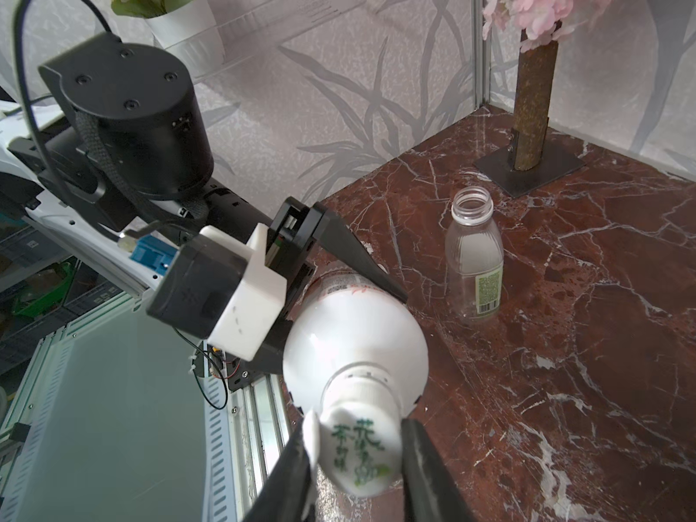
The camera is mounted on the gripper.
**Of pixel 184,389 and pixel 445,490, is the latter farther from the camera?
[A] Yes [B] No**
[B] No

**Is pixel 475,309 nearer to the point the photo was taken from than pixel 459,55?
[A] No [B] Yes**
[B] Yes

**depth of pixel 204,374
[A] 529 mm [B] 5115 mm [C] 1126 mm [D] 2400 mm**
[A] 529 mm

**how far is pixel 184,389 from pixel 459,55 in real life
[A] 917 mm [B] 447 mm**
[A] 917 mm

